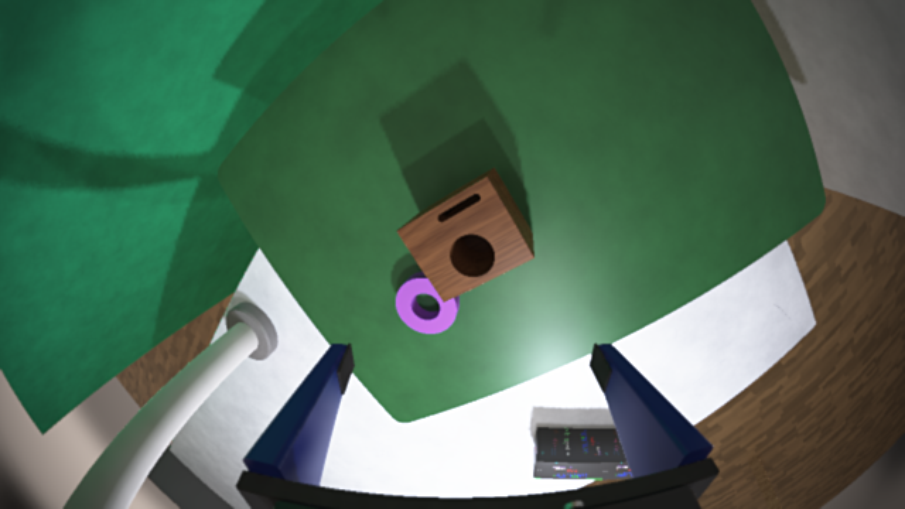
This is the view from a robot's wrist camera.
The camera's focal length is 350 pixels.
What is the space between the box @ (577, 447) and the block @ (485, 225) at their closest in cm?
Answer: 24 cm
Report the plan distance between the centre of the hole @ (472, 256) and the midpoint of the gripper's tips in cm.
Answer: 3 cm
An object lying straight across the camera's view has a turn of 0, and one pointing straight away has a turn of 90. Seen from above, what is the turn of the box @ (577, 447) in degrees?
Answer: 1 degree
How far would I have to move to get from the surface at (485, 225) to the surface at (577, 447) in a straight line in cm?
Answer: 31 cm
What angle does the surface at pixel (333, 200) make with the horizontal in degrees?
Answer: 0 degrees
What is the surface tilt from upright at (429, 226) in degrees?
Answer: 90 degrees
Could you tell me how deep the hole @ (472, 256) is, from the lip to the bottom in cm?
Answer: 6 cm
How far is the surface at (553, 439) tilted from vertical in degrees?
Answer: 0 degrees
